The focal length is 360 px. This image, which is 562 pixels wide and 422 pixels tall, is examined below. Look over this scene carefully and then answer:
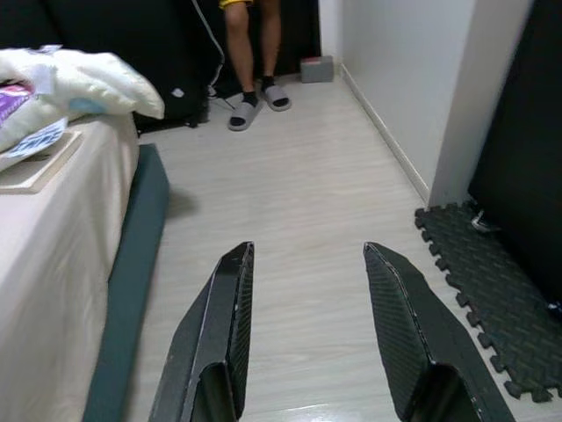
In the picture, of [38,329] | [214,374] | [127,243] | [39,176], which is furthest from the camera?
[127,243]

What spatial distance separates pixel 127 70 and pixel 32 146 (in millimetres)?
285

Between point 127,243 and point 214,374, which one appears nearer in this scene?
point 214,374

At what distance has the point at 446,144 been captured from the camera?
3.149ft

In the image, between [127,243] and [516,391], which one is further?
[127,243]

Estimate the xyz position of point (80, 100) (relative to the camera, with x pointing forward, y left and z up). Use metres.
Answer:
(0.847, 0.477, 0.256)

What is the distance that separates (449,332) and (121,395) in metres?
0.908

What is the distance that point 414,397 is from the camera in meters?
0.073

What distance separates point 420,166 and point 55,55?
102.4 centimetres

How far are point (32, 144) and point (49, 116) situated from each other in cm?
9.8

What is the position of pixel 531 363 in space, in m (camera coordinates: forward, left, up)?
(0.760, -0.532, -0.328)

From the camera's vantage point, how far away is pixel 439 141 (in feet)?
3.175

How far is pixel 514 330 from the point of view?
2.663 ft

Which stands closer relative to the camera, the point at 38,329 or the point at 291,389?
the point at 38,329

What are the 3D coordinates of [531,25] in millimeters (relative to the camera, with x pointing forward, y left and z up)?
(734, -515, 377)

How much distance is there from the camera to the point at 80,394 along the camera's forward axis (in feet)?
2.039

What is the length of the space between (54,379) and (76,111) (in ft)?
1.969

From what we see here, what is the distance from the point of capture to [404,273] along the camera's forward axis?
88 mm

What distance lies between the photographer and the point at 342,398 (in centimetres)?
76.5

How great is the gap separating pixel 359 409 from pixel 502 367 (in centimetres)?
32.3

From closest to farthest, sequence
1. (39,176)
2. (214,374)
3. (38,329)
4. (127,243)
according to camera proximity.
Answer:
(214,374)
(38,329)
(39,176)
(127,243)

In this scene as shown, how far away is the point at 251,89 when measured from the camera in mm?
1678

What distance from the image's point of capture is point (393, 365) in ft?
0.276
